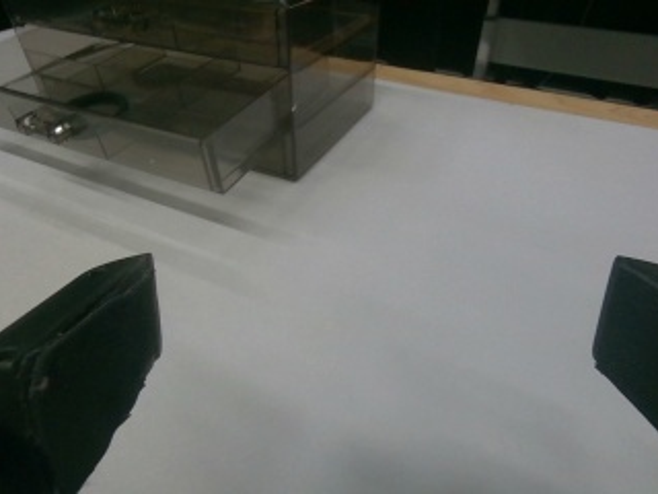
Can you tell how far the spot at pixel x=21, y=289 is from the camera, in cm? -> The camera is 21.9 centimeters from the spot at pixel x=21, y=289.
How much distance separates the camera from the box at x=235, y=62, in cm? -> Roughly 26.6 centimeters from the viewpoint.
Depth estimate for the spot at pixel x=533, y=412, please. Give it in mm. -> The camera is 170 millimeters from the spot at pixel x=533, y=412.
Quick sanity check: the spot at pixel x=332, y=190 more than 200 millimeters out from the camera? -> yes
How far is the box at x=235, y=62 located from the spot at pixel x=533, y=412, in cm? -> Close to 23.9 centimeters.
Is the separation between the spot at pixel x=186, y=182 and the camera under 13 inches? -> yes
